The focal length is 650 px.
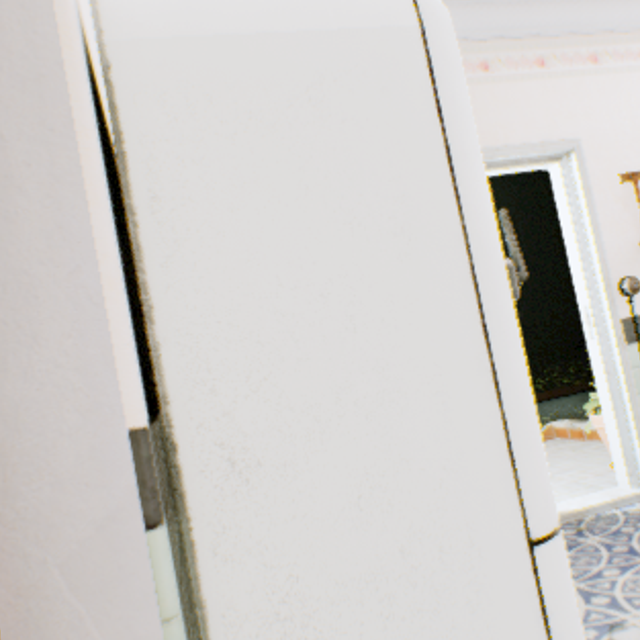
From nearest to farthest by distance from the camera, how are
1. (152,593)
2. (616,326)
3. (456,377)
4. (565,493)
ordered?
(152,593)
(456,377)
(616,326)
(565,493)

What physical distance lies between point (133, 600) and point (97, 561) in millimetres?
89

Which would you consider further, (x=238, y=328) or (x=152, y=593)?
(x=238, y=328)

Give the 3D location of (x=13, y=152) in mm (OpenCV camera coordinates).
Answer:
(-520, -284, 1145)

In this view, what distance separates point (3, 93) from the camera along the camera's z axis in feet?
3.78

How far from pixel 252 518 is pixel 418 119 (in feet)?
2.93

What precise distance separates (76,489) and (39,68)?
0.73 metres

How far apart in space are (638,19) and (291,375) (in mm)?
4291

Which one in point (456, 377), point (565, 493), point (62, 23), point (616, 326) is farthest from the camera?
point (565, 493)

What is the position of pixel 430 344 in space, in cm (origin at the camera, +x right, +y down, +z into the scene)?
(23, 5, 136)

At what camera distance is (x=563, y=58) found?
13.8 feet

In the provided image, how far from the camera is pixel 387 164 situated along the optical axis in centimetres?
138

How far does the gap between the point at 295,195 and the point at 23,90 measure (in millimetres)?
514

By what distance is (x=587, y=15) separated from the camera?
165 inches

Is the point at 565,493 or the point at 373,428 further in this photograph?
the point at 565,493

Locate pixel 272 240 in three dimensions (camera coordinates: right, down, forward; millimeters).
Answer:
(-91, -157, 1313)

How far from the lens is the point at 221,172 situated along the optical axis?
1.31m

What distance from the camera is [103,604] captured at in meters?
1.09

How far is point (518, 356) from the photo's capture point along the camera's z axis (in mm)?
1434

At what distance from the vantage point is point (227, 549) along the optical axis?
48.3 inches

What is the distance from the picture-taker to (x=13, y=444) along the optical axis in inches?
42.9

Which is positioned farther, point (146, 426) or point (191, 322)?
point (191, 322)

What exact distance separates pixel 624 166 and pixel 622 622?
9.57ft
